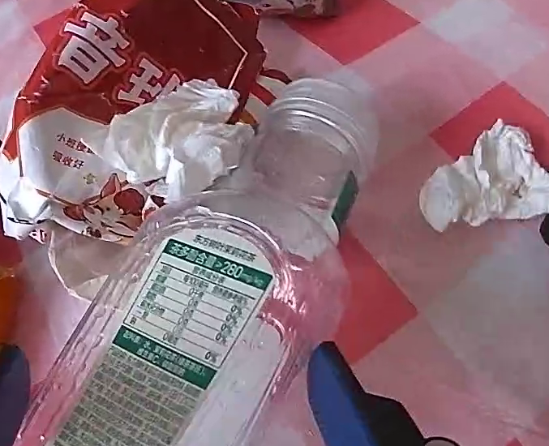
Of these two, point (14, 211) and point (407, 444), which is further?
point (14, 211)

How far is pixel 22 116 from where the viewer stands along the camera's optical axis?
0.159 meters

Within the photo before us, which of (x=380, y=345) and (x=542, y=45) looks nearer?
(x=380, y=345)

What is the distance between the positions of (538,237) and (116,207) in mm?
159

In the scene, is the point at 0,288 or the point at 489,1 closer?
the point at 0,288

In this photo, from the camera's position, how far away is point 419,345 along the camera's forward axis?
16.1 cm

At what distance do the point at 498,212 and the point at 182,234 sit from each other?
12.1 centimetres

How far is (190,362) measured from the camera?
10.8 cm

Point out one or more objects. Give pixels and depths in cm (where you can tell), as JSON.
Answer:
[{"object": "clear plastic bottle", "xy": [169, 346]}, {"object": "red snack bag", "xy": [137, 54], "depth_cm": 18.4}, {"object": "pink-checked table", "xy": [494, 22], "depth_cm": 24.2}]

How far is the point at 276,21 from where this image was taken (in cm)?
25.6

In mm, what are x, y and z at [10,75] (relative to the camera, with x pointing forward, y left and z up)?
(258, 153, 90)

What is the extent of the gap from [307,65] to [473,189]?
104mm

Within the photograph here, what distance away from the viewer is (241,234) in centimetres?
12.4

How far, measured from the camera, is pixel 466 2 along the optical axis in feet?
0.828

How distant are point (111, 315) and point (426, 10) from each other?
232 mm

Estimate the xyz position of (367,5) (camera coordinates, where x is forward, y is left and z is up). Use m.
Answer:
(0.257, -0.056, 0.119)

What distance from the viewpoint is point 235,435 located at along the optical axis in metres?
0.106

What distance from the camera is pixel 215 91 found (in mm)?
179
